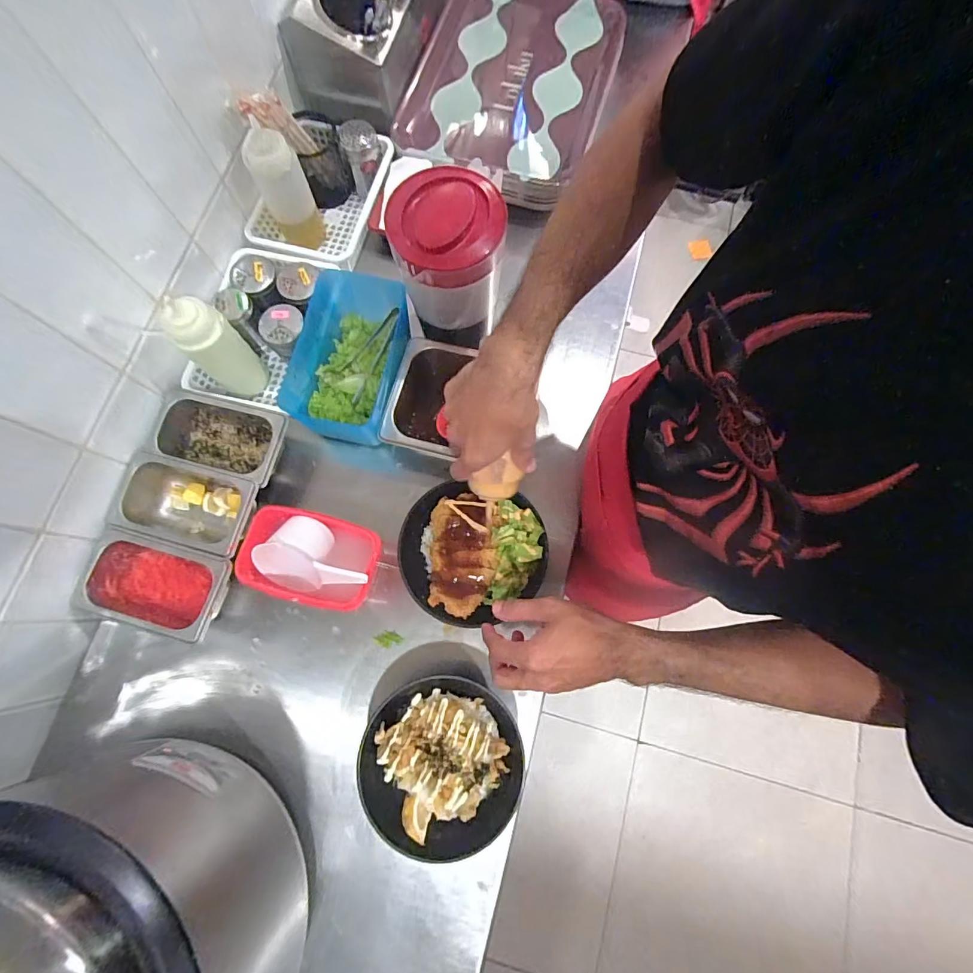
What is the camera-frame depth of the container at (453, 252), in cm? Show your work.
Edges: (446, 164), (445, 340)
Real size across the view ≈ 22.3 cm
Size in pixels = √((446 - 445)² + (340 - 164)²) = 176 px
Focal length ≈ 450 px
Distance = focal length · real size / size in pixels = 450 · 22.3 / 176 = 57.0 cm
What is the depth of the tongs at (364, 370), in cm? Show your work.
Edges: (398, 310), (351, 401)
Real size across the view ≈ 14.7 cm
Size in pixels = √((398 - 351)² + (401 - 310)²) = 102 px
Distance = focal length · real size / size in pixels = 450 · 14.7 / 102 = 64.9 cm
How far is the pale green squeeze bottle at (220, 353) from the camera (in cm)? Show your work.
Edges: (166, 301), (262, 393)
Real size across the view ≈ 17.6 cm
Size in pixels = √((262 - 166)² + (393 - 301)²) = 133 px
Distance = focal length · real size / size in pixels = 450 · 17.6 / 133 = 59.5 cm
